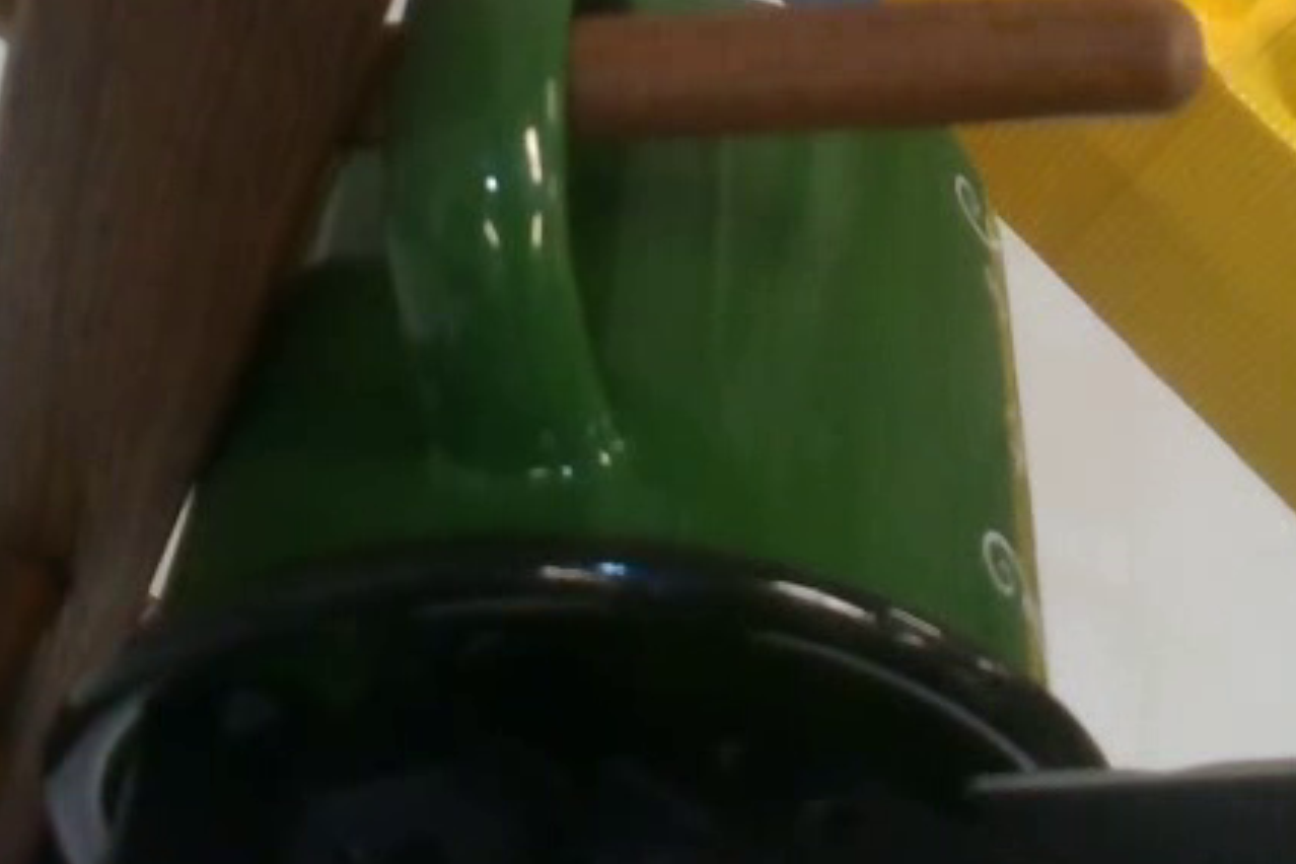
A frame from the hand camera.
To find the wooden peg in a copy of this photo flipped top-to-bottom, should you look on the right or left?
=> right
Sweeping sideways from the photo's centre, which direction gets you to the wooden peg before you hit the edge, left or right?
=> right
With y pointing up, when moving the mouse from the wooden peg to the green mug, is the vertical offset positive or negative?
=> negative
